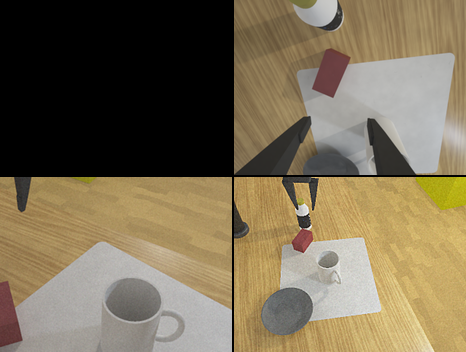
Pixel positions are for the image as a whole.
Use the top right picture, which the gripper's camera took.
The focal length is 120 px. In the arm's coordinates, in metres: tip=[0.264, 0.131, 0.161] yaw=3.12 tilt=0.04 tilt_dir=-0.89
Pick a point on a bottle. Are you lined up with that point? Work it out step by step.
Bottle: pixel (320, 13)
Going straight down, the gripper lands at: (350, 71)
Offset right in the picture ≈ -0.030 m
Offset up in the picture ≈ 0.093 m
Picture right, in the arm's axes = (cos(yaw), sin(yaw)) = (cos(3.12), sin(3.12)) = (-1.000, 0.022)
Picture up, in the arm's axes = (-sin(yaw), cos(yaw)) = (-0.022, -1.000)
Move = offset right * picture right + offset up * picture up = -0.030 * (-1.000, 0.022) + 0.093 * (-0.022, -1.000) = (0.028, -0.094) m
Target = tip + move = (0.264, 0.131) + (0.028, -0.094) = (0.292, 0.037) m
Length of the move = sqrt(0.028^2 + (-0.094)^2) = 0.098 m
Lined up (within 0.02 m)? 0.098 >= 0.02, so no
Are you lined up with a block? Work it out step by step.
Block: pixel (330, 72)
Going straight down, the gripper lands at: (350, 71)
Offset right in the picture ≈ -0.033 m
Offset up in the picture ≈ 0.009 m
Picture right, in the arm's axes = (cos(yaw), sin(yaw)) = (cos(3.12), sin(3.12)) = (-1.000, 0.022)
Picture up, in the arm's axes = (-sin(yaw), cos(yaw)) = (-0.022, -1.000)
Move = offset right * picture right + offset up * picture up = -0.033 * (-1.000, 0.022) + 0.009 * (-0.022, -1.000) = (0.033, -0.010) m
Target = tip + move = (0.264, 0.131) + (0.033, -0.010) = (0.297, 0.121) m
Length of the move = sqrt(0.033^2 + (-0.010)^2) = 0.034 m
Lined up (within 0.02 m)? 0.034 >= 0.02, so no
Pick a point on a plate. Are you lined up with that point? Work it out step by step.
Plate: pixel (329, 165)
Going straight down, the gripper lands at: (350, 71)
Offset right in the picture ≈ -0.056 m
Offset up in the picture ≈ -0.290 m
Picture right, in the arm's axes = (cos(yaw), sin(yaw)) = (cos(3.12), sin(3.12)) = (-1.000, 0.022)
Picture up, in the arm's axes = (-sin(yaw), cos(yaw)) = (-0.022, -1.000)
Move = offset right * picture right + offset up * picture up = -0.056 * (-1.000, 0.022) + (-0.290) * (-0.022, -1.000) = (0.062, 0.289) m
Target = tip + move = (0.264, 0.131) + (0.062, 0.289) = (0.326, 0.420) m
Length of the move = sqrt(0.062^2 + 0.289^2) = 0.296 m
Lined up (within 0.02 m)? 0.296 >= 0.02, so no
